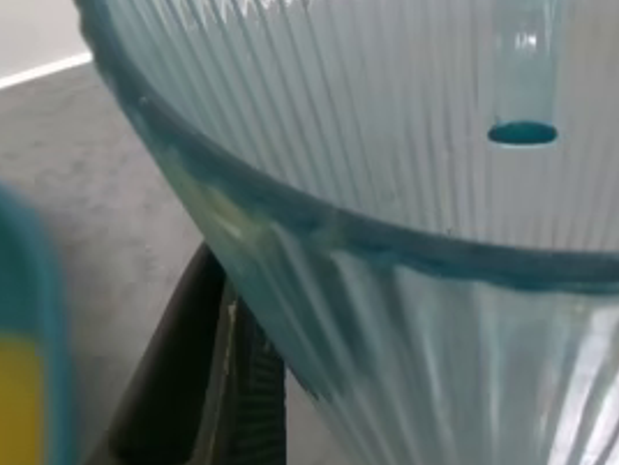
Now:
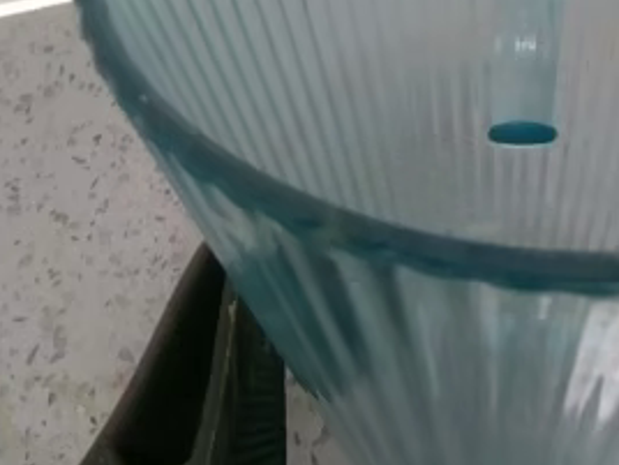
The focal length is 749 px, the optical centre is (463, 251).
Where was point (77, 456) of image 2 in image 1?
hidden
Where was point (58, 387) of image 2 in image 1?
hidden
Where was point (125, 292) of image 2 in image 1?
hidden
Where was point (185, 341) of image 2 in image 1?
on the gripper
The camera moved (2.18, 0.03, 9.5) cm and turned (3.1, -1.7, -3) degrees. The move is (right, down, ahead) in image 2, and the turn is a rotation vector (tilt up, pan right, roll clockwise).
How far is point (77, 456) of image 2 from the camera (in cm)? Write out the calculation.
Match in image 1: hidden, so can't triangulate
Depth ~ 18.4 cm
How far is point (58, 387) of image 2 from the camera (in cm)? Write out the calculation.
Match in image 1: hidden, so can't triangulate
Depth ~ 19.4 cm
